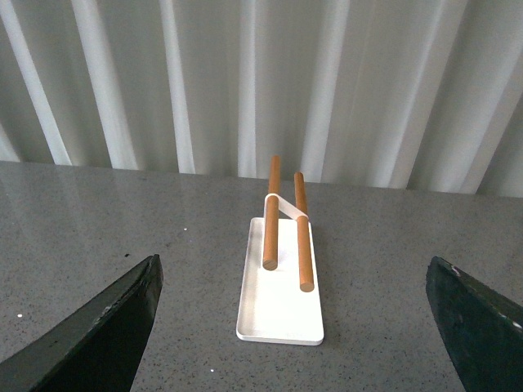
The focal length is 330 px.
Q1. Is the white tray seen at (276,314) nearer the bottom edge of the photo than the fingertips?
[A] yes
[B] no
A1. [A]

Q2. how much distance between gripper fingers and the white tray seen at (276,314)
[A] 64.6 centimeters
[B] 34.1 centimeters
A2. [B]

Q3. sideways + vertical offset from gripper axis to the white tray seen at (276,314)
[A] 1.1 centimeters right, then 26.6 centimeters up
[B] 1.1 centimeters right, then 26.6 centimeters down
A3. [B]

